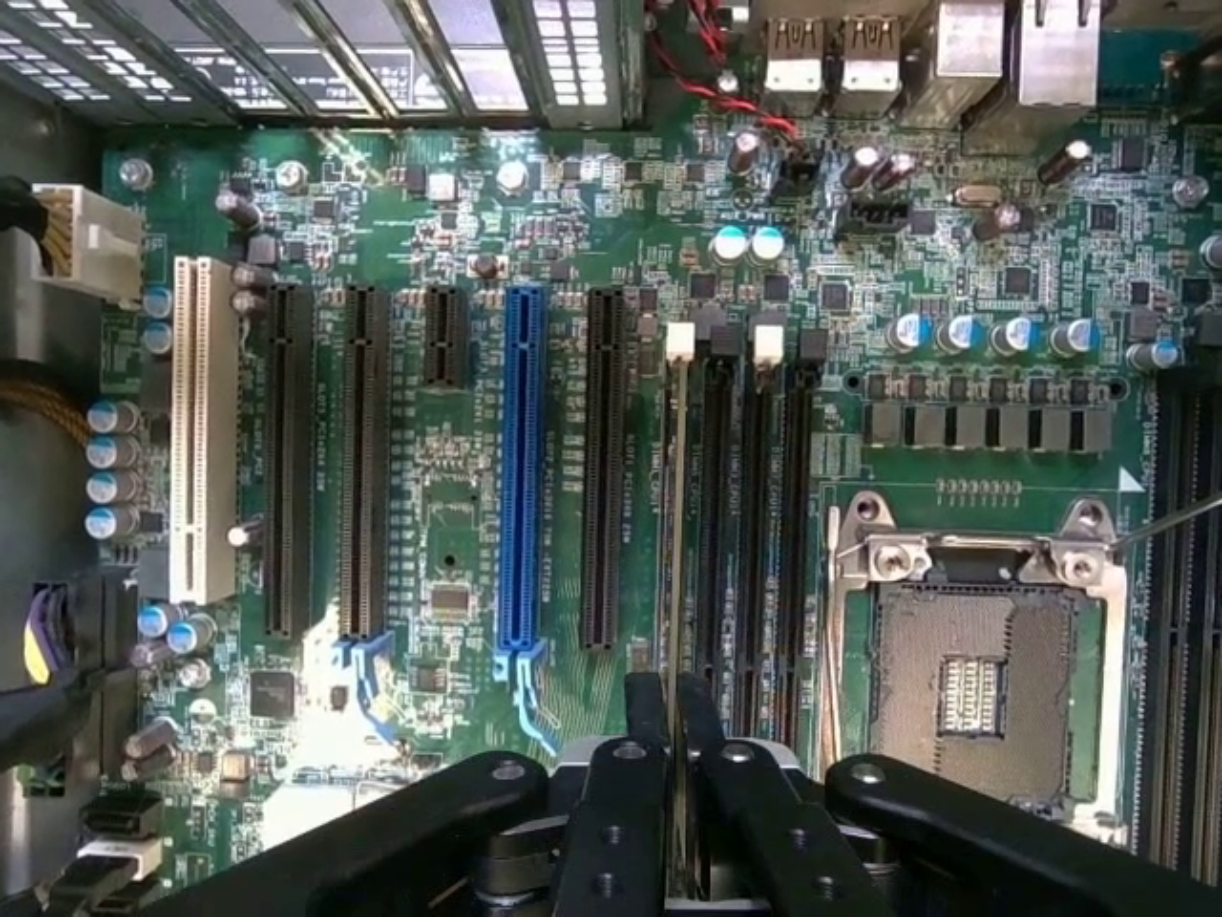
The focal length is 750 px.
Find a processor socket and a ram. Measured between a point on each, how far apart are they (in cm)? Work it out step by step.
Processor socket: at (972, 669), depth ≈ 19.0 cm
Ram: at (673, 554), depth ≈ 19.0 cm
Difference across the image ≈ 8.2 cm
Depth difference = 19.0 - 19.0 = 0.0 cm
Total distance = √(difference across the image² + depth difference²) = √(8.2² + 0.0²) = 8.2 cm
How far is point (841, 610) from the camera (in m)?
0.191
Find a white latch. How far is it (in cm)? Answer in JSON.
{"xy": [678, 344], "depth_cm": 17.5}
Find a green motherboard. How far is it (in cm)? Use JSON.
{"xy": [461, 518], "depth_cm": 19.7}
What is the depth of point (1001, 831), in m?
0.087
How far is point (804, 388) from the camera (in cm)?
18.1
